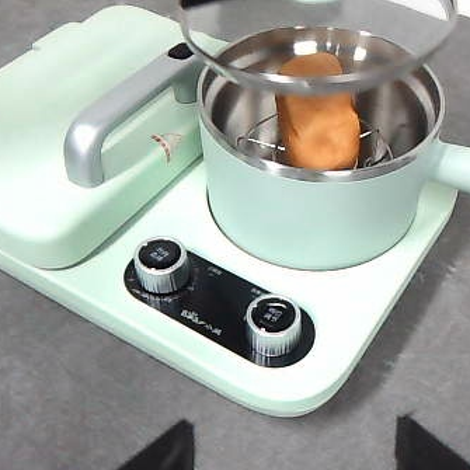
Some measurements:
Relative to the gripper's fingertips, the orange-brown potato near column 317, row 110 is positioned 1.5 centimeters to the right, 3.3 centimeters up and 30.6 centimeters forward.
